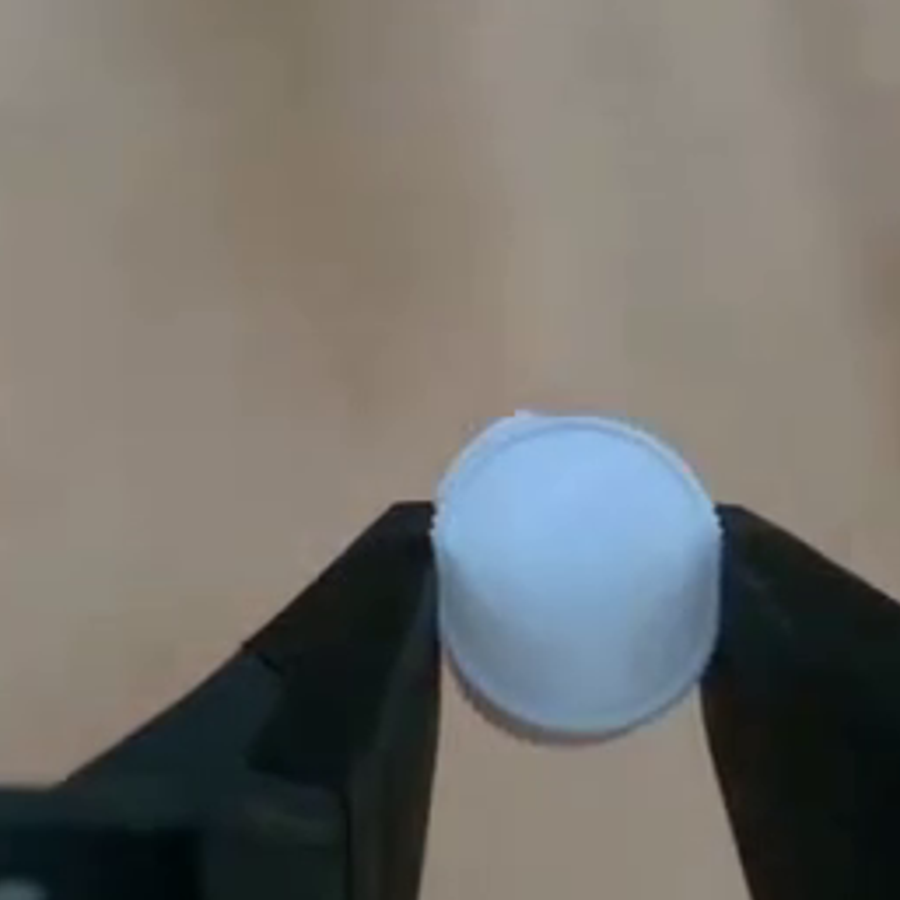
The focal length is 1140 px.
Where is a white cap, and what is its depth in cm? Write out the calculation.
Pixel: (579, 534)
Opposite edges: (577, 418), (577, 737)
Size in the image = 737 − 418 = 319 px
True size ≈ 2.6 cm
Distance = focal length × true size / size in the image = 1140 × 2.6 / 319 = 9.3 cm
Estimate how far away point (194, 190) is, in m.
0.267
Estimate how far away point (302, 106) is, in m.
0.280
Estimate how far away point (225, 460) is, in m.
0.252
